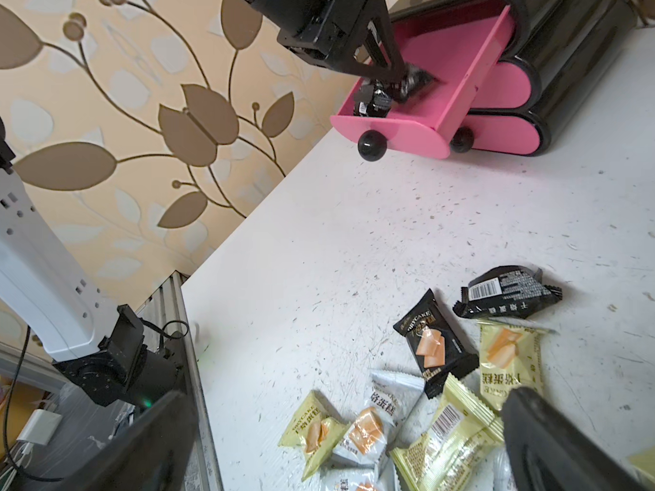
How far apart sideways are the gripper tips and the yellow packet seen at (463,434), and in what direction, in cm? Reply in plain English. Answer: Roughly 9 centimeters to the right for the yellow packet seen at (463,434).
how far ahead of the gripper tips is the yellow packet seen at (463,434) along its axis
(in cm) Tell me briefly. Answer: Estimated 8 centimeters.
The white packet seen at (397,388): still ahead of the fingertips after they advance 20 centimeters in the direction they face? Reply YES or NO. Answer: NO
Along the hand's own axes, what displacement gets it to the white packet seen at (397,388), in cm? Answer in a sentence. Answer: The hand-frame displacement from the fingertips to the white packet seen at (397,388) is 5 centimeters to the right, 16 centimeters down and 13 centimeters forward.
